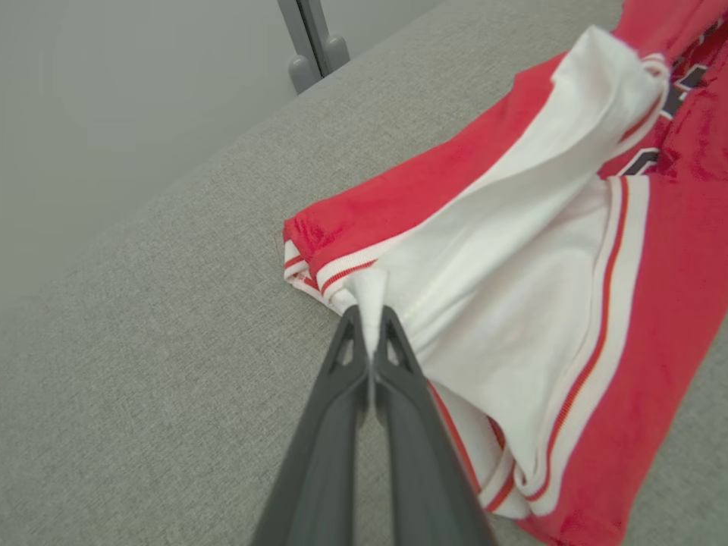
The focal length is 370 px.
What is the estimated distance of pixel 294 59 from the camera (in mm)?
596

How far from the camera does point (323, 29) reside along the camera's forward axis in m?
0.593

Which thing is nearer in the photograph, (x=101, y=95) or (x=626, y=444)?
(x=626, y=444)

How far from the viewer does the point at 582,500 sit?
12.0cm

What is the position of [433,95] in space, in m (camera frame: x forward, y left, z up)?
(0.266, -0.049, 0.126)

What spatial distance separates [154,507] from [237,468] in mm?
44

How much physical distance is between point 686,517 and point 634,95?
0.180 meters

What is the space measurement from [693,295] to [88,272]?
1.184 feet

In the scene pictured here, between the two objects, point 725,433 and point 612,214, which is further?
point 612,214

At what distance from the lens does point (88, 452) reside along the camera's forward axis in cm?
18.7

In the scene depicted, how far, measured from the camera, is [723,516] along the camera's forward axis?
119 mm

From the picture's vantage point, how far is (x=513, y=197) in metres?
0.159

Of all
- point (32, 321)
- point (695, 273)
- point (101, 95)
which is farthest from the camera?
point (101, 95)

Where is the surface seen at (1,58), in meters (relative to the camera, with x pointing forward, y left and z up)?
(0.401, 0.394, 0.234)

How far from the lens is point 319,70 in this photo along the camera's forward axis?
2.085ft

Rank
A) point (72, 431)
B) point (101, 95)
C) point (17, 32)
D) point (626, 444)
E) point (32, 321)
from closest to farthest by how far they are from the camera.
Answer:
point (626, 444) < point (72, 431) < point (32, 321) < point (17, 32) < point (101, 95)

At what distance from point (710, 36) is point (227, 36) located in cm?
53.8

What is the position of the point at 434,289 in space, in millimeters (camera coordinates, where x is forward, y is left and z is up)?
(147, -28, -7)

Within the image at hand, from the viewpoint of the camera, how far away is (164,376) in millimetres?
197

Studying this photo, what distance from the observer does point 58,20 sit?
0.411 meters

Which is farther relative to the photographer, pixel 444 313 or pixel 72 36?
pixel 72 36

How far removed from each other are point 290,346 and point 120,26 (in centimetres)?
49.1

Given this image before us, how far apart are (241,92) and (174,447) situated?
546mm
